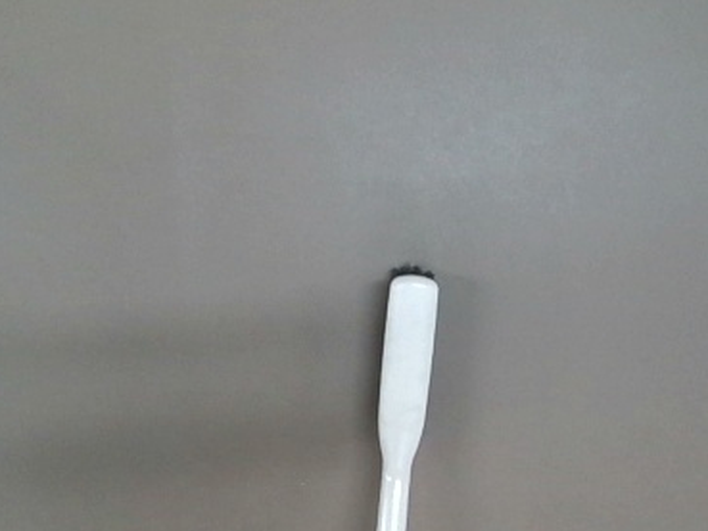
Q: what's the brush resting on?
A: a plain grey surface
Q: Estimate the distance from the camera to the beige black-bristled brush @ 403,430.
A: 23.3 inches
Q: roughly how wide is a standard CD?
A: about 12 cm
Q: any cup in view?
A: no, no cup
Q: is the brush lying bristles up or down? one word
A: down
